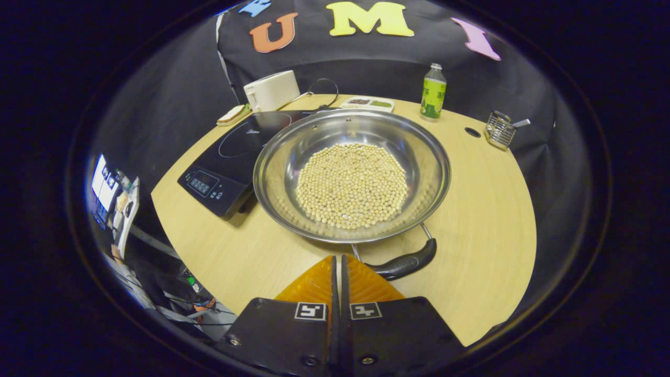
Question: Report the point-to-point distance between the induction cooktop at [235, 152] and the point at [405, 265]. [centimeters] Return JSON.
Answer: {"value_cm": 38.6}

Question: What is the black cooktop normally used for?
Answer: Heating food

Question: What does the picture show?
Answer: A fisheye view of a gripper facing a wooden table with a metal pan of pale, round beans, a black cooktop and a green-labelled bottle.

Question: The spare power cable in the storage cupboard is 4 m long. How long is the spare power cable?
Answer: The spare power cable is 4 m long.

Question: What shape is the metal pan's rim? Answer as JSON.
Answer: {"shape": "round"}

